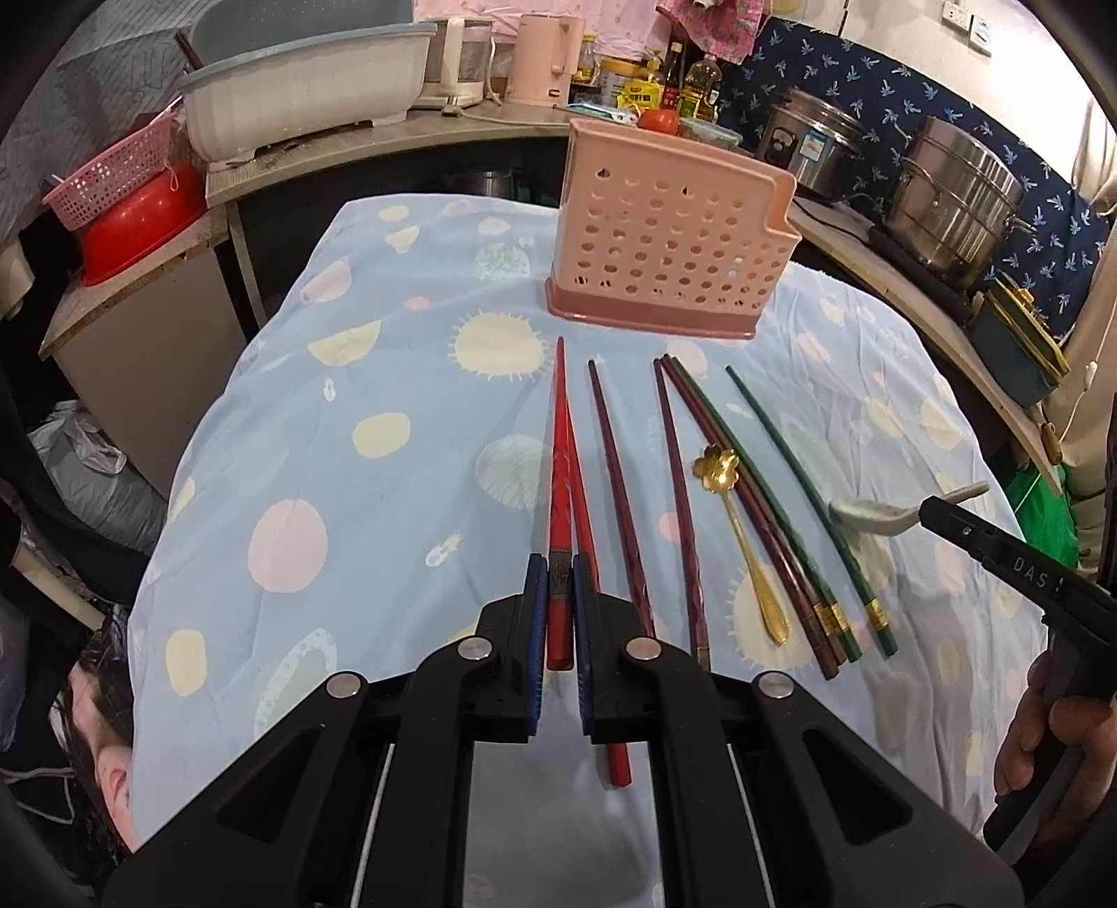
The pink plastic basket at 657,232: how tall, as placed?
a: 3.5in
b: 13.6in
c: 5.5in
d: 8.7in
c

